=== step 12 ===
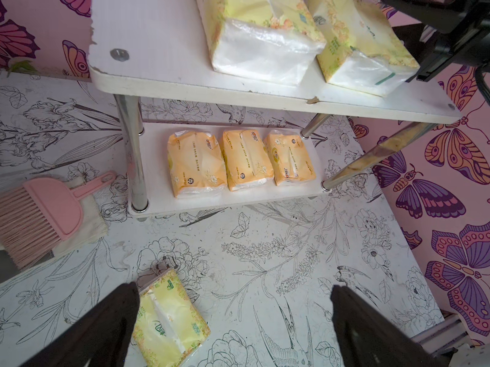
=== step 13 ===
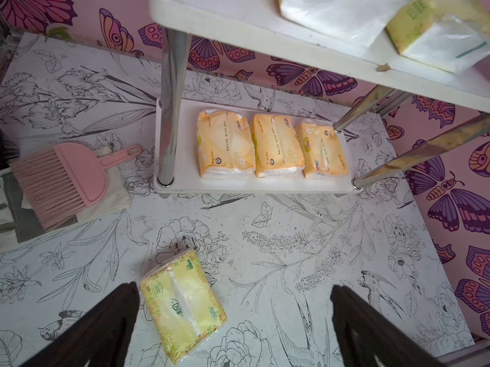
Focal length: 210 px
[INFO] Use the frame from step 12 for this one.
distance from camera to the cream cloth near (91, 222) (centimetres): 38.0
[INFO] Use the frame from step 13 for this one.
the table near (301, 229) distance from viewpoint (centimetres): 49.9
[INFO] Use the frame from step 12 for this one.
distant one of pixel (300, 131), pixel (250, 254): pixel (300, 131)
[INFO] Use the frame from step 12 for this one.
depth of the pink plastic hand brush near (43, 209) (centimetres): 34.8
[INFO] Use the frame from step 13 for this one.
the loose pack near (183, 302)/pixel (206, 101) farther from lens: pixel (206, 101)
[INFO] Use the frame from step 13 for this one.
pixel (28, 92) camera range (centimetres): 38.5
